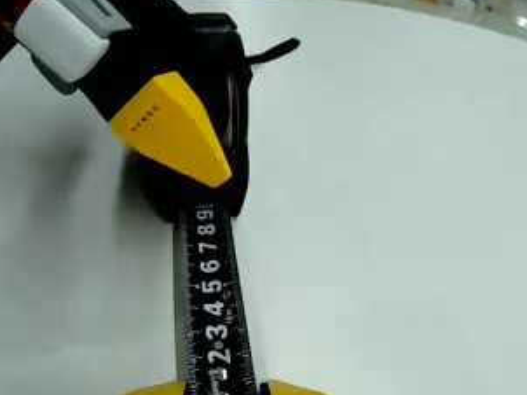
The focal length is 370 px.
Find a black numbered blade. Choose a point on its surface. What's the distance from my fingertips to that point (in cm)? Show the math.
Where the fingertips would meet: pixel (240, 370), depth ≈ 12.5 cm
Black numbered blade: pixel (210, 296), depth ≈ 13.4 cm
Forward = object depth - fingertip depth = 13.4 - 12.5 = 0.9 cm
Right of the fingertips ≈ -1.1 cm
Down from the fingertips ≈ -2.7 cm
Total distance = √(forward² + right² + down²) = √(0.9² + (-1.1)² + (-2.7)²) = 3.1 cm
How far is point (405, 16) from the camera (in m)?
0.475
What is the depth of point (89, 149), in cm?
22.9
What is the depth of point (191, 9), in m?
0.436
